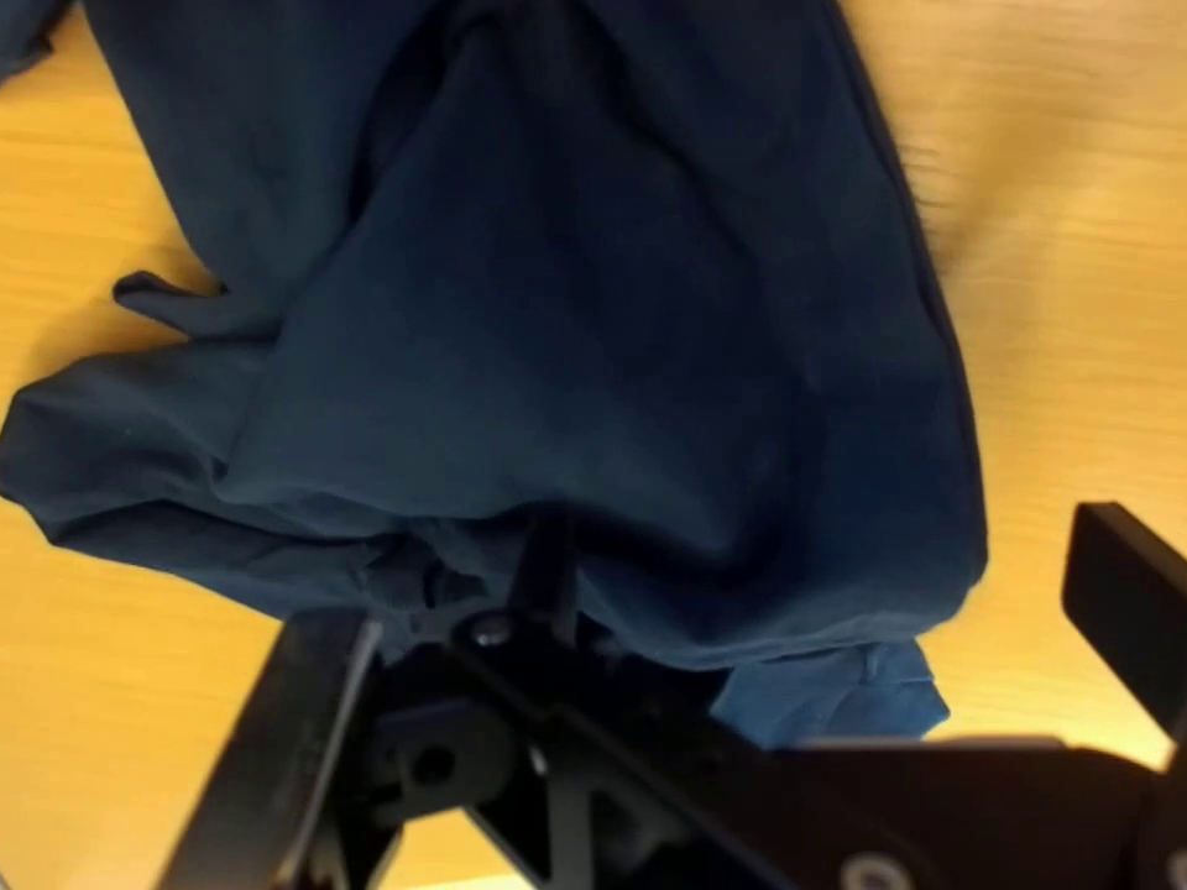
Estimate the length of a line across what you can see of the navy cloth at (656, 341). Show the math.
True span ≈ 16.6 cm
Endpoints: (188, 238), (970, 410)
Apparent span = √((970 - 188)² + (410 - 238)²) = 801 px
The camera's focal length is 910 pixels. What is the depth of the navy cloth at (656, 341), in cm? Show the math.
Distance = focal length × true span / apparent span = 910 × 16.6 / 801 = 18.9 cm
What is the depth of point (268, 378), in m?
0.184
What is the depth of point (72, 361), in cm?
25.8
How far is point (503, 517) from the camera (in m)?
0.206
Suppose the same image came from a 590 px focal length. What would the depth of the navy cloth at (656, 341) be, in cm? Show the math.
Distance = focal length × true span / apparent span = 590 × 16.6 / 801 = 12.2 cm
